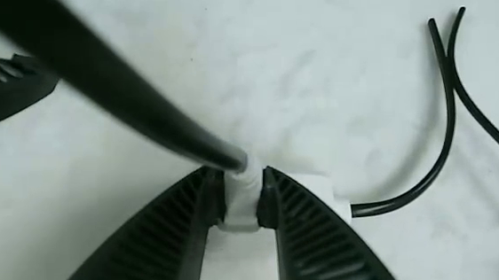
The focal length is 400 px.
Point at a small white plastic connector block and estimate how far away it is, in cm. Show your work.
Pixel: (244, 185)
Edge pixels: (225, 192), (259, 195)
Span in the image = sqrt((259 - 225)^2 + (195 - 192)^2) = 34 px
Actual span: about 1.1 cm
Distance = focal length * actual span / span in the image = 400 * 1.1 / 34 = 12.9 cm
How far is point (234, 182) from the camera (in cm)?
12.0
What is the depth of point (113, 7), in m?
0.196
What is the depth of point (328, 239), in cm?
10.0
